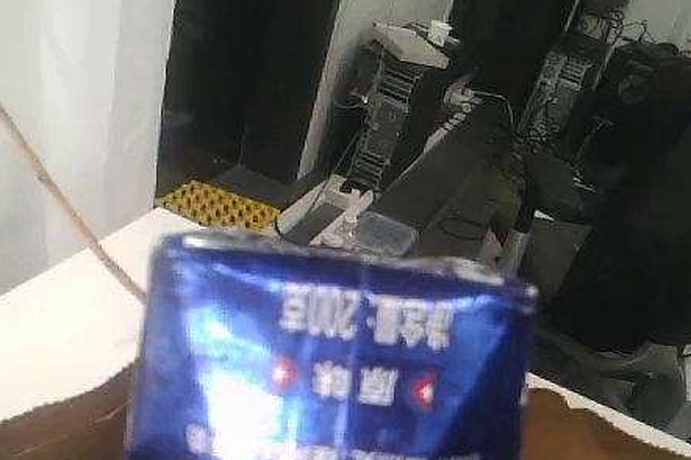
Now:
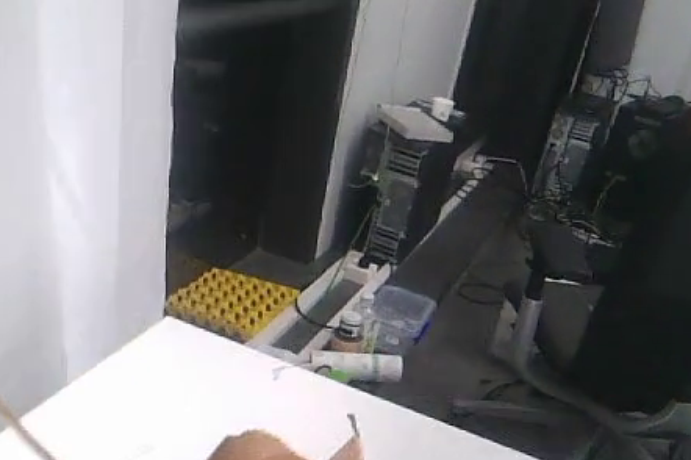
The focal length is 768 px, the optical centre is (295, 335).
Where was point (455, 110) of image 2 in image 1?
[451, 36]
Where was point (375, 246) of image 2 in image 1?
[359, 171]
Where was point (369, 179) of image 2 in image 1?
[359, 100]
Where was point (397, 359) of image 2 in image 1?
hidden
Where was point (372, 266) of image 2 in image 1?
[355, 192]
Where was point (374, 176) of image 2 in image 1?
[364, 97]
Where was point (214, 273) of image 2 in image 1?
[193, 185]
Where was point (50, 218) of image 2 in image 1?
[38, 84]
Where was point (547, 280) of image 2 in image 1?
[536, 215]
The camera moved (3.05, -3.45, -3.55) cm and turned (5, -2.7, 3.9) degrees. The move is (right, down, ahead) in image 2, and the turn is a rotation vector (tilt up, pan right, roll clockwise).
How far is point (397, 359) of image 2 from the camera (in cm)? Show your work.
In image 1: hidden, so can't triangulate
Estimated depth ≈ 213.7 cm
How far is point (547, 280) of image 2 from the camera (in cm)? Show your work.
In image 1: (536, 215)
Lens distortion: small
With the camera's turn undone = (536, 215) rotated by (-5, 2.7, -3.9) degrees = (567, 264)
Parallax in x = 567 - 547 = 20 px
Pixels from centre = 567 - 295 = 272 px
Depth = (focal length * move right - pixels from centre * move ahead) / parallax = (768 * 3.05 - 272 * (-3.55)) / 20 = (2342.4 - (-965.6)) / 20 = 3308 / 20 = 165.4 cm
